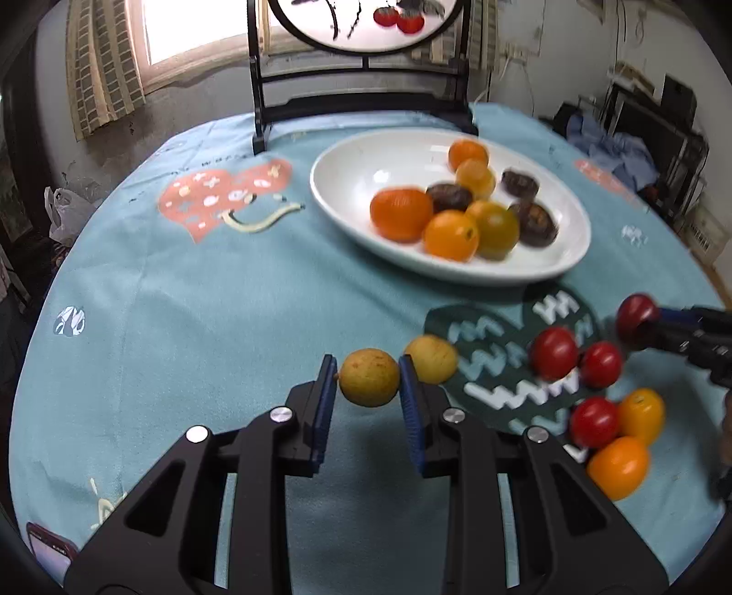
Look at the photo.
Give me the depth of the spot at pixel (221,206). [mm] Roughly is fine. 236
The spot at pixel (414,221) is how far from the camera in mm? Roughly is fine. 183
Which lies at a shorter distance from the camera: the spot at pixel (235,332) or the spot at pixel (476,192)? spot at pixel (235,332)
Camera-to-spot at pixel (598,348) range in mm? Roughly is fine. 126
